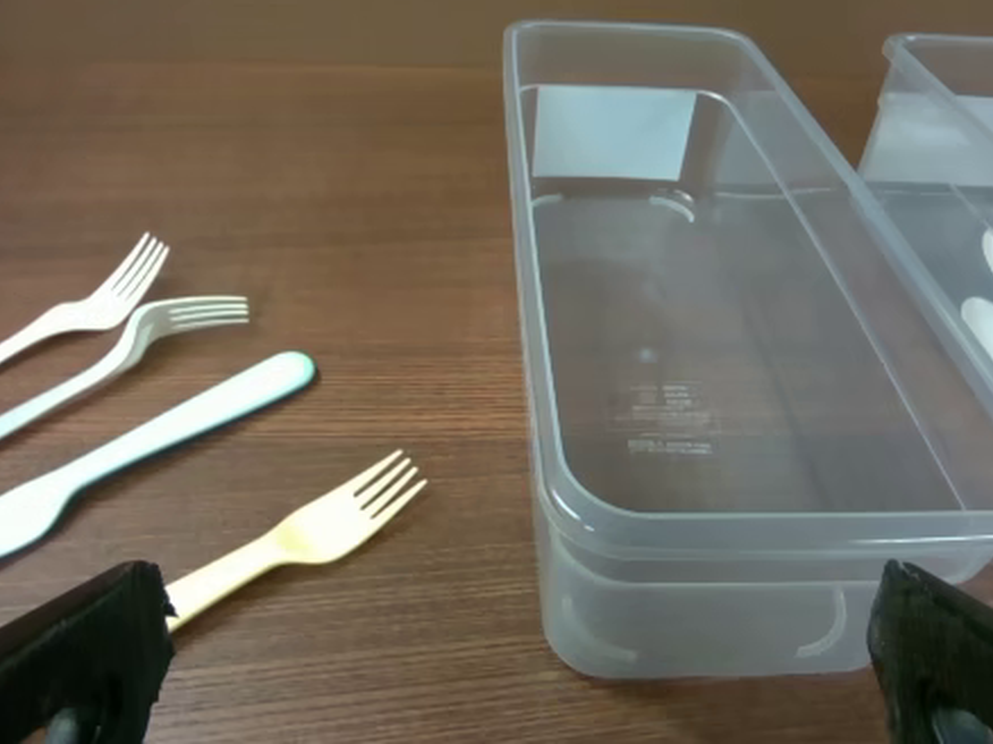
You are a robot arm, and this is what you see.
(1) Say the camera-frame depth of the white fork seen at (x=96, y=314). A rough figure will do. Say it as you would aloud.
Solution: thirteen inches
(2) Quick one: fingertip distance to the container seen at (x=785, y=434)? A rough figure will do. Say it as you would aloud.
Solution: ten inches
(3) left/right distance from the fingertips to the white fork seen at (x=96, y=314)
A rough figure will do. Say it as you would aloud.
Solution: eight inches to the left
